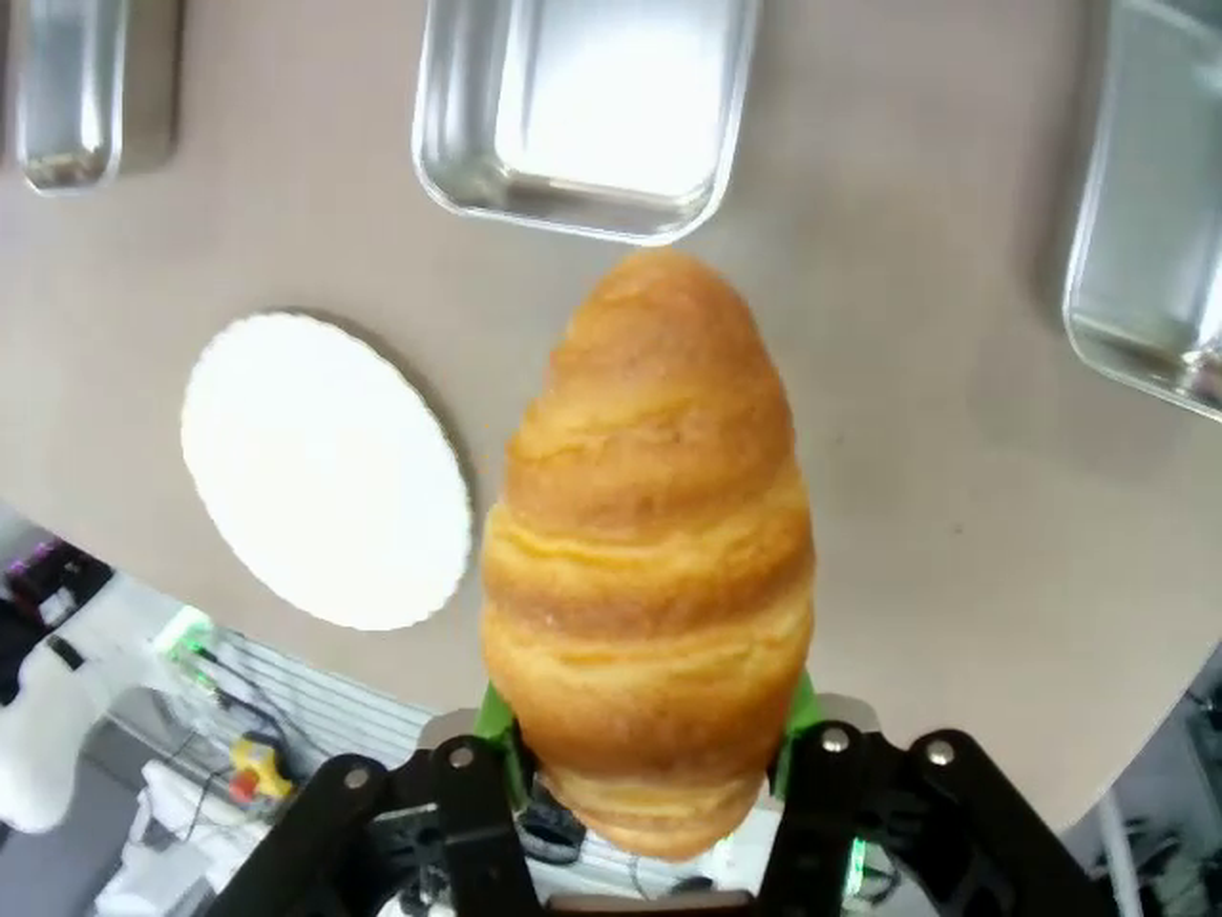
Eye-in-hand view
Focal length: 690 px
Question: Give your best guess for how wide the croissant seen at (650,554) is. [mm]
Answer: 53

